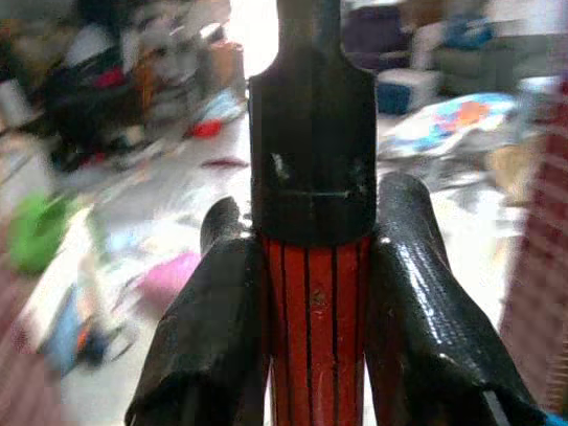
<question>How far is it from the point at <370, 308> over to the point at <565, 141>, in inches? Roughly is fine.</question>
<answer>27 inches.</answer>
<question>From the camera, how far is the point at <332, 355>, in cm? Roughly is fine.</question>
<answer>8 centimeters.</answer>
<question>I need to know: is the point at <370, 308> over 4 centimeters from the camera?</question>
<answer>Yes.</answer>
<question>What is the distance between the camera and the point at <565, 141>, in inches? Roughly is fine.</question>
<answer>25 inches.</answer>
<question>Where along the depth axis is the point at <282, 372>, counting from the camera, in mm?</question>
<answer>85 millimeters.</answer>
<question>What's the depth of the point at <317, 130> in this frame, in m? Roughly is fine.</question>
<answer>0.07 meters.</answer>
